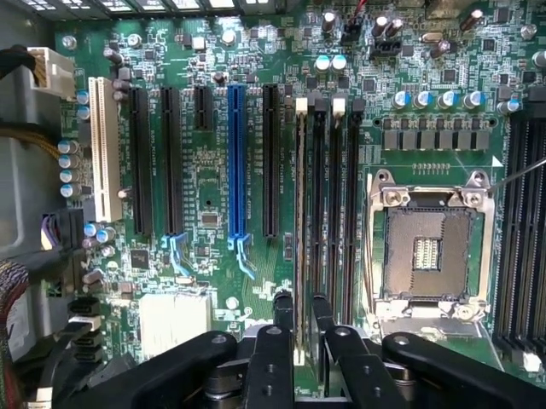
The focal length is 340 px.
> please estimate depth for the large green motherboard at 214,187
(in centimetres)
That's 21.1 centimetres.
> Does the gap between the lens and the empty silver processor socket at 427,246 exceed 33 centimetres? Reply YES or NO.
NO
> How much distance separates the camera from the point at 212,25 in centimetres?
Approximately 20.0 centimetres.
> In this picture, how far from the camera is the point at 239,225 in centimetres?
About 20.2 centimetres from the camera.
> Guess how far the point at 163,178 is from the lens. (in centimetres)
I'd say 21.2 centimetres.
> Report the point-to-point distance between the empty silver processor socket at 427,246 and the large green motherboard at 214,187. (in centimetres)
I'd say 13.7 centimetres.
